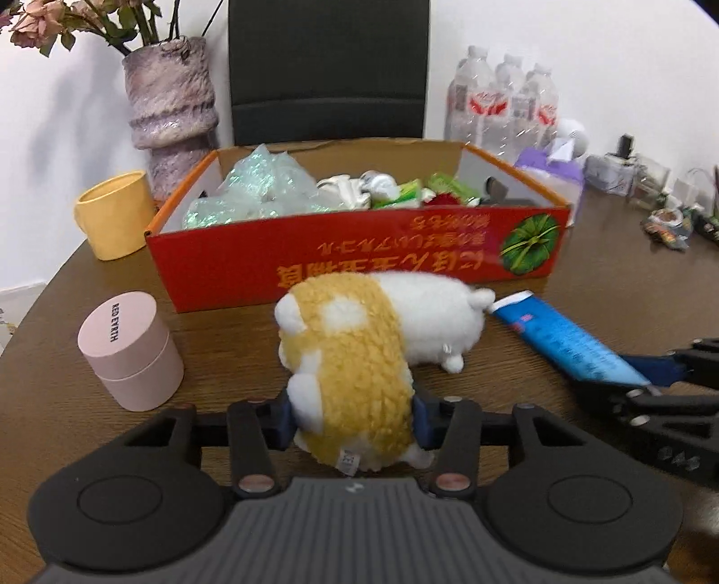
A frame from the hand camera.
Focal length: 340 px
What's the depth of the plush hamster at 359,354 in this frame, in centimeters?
12.6 centimeters
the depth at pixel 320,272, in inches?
8.9 inches
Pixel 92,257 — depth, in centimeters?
30.7 centimeters
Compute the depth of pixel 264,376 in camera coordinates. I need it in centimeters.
18.7 centimeters
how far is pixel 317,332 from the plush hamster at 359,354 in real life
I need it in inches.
0.9 inches
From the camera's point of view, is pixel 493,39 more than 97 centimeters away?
no
